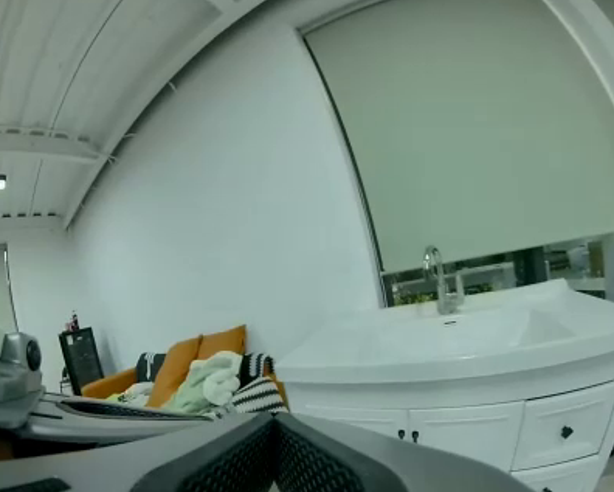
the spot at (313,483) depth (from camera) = 56 mm.
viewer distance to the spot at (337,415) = 549 mm.
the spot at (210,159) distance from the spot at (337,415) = 1569 mm.
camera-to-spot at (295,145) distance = 1225 mm.
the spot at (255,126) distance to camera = 1331 mm.
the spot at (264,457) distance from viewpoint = 71 mm.
